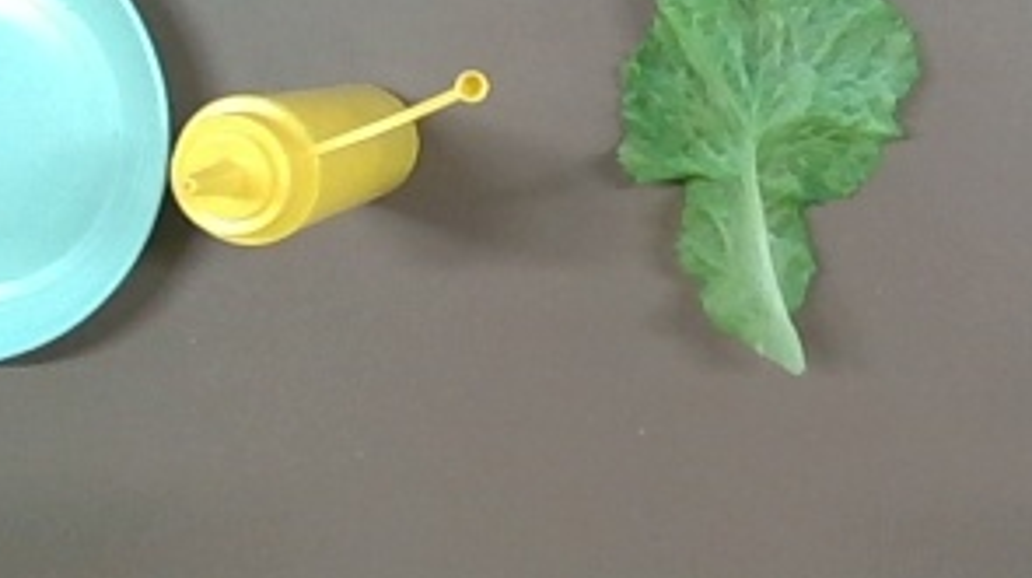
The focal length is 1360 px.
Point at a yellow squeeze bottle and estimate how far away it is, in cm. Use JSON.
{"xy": [271, 166], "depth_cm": 41.4}
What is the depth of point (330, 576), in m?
0.590
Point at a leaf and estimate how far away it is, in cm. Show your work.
Pixel: (778, 61)
Opposite edges: (625, 82), (860, 181)
Size in the image = √((860 - 625)² + (181 - 82)²) = 255 px
Physical size ≈ 10.4 cm
Depth = focal length × physical size / size in the image = 1360 × 10.4 / 255 = 55.5 cm
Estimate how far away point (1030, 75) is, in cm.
55.2
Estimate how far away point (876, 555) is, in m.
0.579
